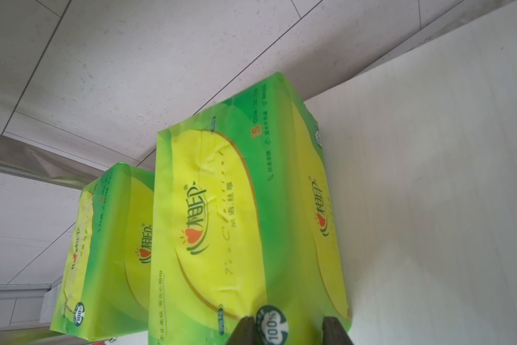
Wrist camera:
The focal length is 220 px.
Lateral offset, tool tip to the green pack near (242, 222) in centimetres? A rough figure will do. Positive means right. -2
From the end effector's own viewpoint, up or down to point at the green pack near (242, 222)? up
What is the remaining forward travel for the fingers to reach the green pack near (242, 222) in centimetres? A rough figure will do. 3
